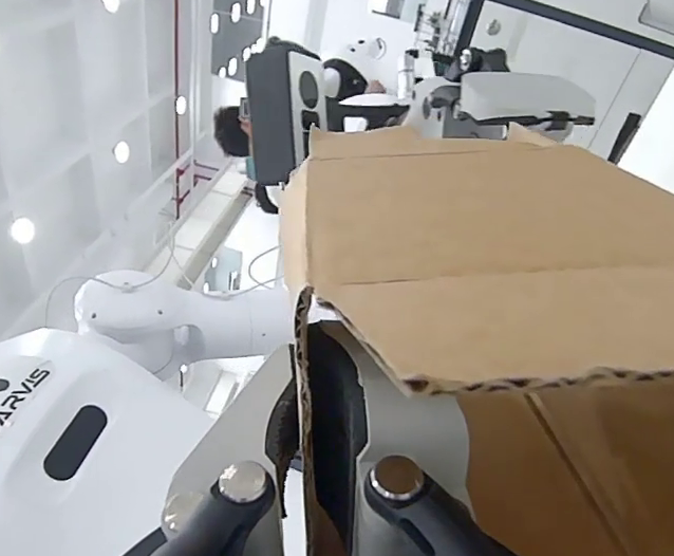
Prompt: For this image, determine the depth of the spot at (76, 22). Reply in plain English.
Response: Close to 485 centimeters.

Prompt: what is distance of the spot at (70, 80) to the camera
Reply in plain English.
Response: It's 485 centimeters away.

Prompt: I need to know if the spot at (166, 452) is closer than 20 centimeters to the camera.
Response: no

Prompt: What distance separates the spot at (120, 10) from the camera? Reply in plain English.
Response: It's 540 centimeters away.

